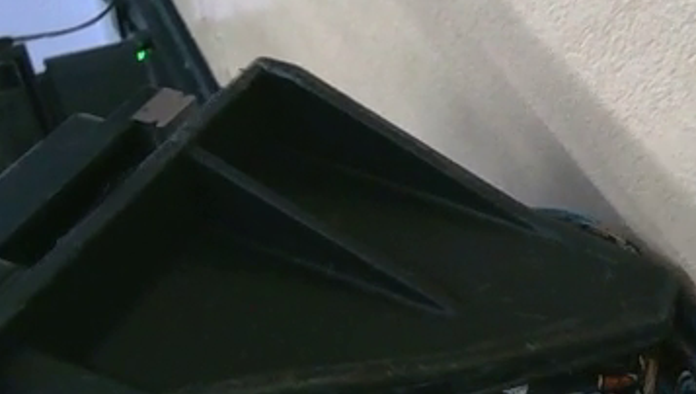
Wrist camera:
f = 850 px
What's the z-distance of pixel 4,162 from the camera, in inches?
19.5 in
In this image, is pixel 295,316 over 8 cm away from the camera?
yes
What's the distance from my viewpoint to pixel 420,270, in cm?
13.7 cm
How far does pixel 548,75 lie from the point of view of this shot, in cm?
15.9 cm
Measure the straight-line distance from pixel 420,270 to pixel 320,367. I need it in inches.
1.0 in
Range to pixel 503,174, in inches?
7.6 in
